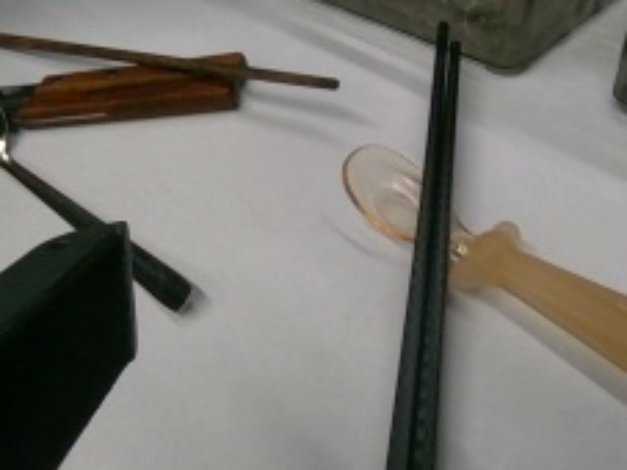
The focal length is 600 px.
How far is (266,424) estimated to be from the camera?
156mm

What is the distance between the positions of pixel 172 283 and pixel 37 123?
5.08 inches

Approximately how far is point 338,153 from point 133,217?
0.077 m

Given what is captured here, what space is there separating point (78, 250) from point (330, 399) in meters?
0.094

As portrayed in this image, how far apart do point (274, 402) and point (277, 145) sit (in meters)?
0.106

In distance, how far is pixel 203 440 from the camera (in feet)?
0.515

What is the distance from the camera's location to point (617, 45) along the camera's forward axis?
0.238 meters

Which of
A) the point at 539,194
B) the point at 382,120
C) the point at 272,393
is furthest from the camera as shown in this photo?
the point at 382,120

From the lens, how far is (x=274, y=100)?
0.253m

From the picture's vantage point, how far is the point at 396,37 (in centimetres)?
27.0

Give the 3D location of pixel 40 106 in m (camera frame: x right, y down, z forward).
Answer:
(-0.118, -0.056, 0.265)

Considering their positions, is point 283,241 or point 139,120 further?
point 139,120

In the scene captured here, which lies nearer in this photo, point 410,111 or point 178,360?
point 178,360

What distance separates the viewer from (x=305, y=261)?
191 millimetres

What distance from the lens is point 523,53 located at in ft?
0.756

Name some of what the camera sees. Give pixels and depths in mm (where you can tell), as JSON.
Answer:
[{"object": "clear spoon", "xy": [564, 311]}, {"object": "black chopsticks", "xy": [426, 283], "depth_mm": 166}]

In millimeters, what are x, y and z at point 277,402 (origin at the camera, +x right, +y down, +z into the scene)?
(-9, 43, 160)

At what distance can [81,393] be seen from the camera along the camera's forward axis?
0.077 m
